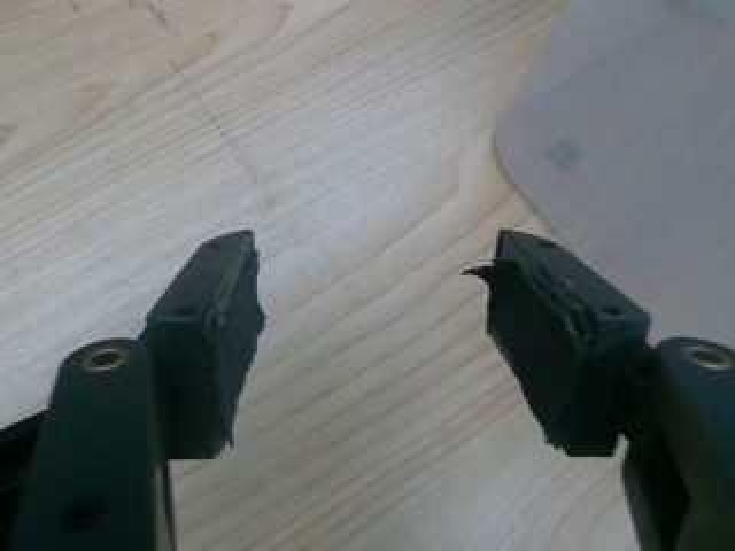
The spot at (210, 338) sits 0.076 metres from the camera.
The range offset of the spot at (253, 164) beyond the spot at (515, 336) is 0.081 metres.
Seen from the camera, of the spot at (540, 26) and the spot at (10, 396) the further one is the spot at (540, 26).
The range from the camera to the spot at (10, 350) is 0.146 metres.
